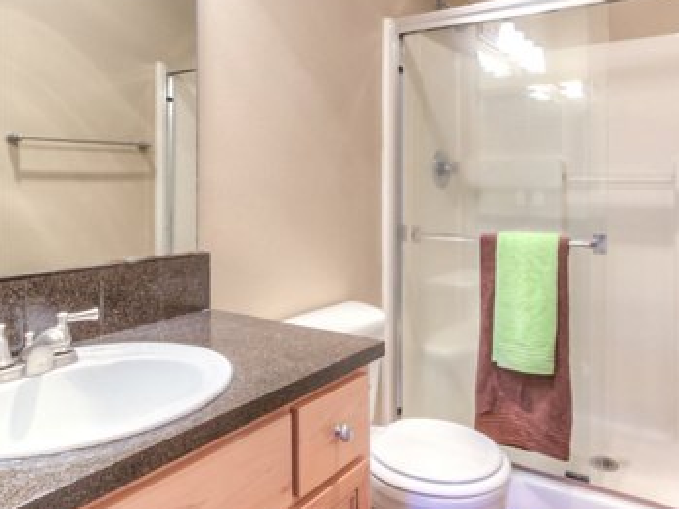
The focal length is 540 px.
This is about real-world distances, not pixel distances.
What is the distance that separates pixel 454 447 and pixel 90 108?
4.13ft

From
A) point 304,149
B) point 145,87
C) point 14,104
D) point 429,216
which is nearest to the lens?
point 14,104

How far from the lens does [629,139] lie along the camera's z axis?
2.11m

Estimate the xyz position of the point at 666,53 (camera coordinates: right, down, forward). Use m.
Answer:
(1.33, -0.81, 2.00)

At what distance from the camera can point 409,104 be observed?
79.3 inches

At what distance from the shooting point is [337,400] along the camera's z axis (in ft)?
3.27

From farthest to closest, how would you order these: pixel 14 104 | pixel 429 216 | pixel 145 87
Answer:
1. pixel 429 216
2. pixel 145 87
3. pixel 14 104

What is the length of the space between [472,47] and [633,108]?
77 centimetres

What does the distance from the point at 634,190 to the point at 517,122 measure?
0.68 metres

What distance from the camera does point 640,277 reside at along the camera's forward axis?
2.13 meters

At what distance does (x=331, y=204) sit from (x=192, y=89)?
1.98 feet

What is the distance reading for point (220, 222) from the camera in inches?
57.1

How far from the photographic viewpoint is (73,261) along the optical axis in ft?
3.83

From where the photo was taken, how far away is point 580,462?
5.83 feet

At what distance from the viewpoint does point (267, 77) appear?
5.01 feet

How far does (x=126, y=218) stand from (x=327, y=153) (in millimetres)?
705

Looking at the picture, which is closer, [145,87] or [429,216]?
[145,87]

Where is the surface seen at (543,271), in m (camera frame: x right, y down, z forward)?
(0.65, 0.05, 1.65)

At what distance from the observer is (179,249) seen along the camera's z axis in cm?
136

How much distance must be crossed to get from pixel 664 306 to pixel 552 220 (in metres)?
0.80

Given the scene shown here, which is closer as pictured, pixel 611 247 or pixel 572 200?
pixel 572 200

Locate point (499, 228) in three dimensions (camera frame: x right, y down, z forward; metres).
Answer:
(0.57, -0.09, 1.85)

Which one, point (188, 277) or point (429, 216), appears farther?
point (429, 216)
